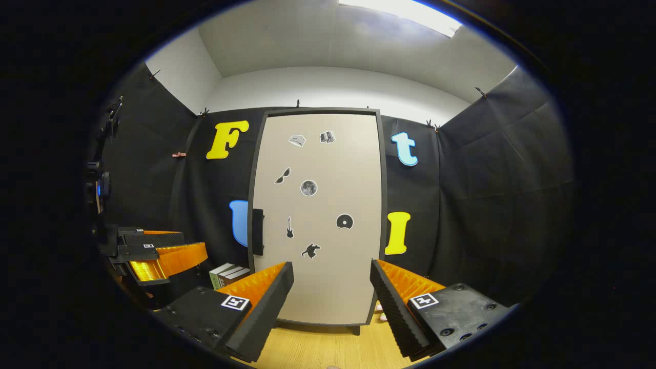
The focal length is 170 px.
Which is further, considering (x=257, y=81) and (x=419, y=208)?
(x=257, y=81)

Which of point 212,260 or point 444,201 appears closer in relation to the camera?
point 212,260

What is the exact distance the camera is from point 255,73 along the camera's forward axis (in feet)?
4.644

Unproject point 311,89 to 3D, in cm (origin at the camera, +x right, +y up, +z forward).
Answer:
(-18.1, 115.7, 140.0)

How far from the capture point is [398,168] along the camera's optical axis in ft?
3.232

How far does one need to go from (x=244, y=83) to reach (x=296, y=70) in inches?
25.75

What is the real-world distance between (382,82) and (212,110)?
1.848m

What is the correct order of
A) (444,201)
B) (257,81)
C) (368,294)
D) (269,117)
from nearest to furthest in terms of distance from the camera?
(368,294) < (269,117) < (444,201) < (257,81)

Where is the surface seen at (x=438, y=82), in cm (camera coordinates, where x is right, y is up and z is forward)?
(157.0, 173.2, 145.9)

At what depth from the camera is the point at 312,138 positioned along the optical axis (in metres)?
0.475

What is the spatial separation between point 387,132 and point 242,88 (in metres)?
1.692

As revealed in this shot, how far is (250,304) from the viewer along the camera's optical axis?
6.4 cm

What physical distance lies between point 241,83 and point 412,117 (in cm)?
192.0

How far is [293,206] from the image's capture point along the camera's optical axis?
44.1 centimetres

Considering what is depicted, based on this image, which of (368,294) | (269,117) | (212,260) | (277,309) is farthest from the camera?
(212,260)

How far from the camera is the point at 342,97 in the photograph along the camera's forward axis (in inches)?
55.32

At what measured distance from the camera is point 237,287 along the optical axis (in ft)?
0.270

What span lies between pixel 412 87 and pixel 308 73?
1299 millimetres

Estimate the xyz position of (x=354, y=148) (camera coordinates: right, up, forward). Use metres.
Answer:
(0.075, 0.131, 0.455)

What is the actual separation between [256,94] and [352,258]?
184.9 cm

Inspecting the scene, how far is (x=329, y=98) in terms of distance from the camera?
139.2cm

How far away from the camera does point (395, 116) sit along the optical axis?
3.727ft

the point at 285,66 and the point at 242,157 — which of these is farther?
the point at 285,66
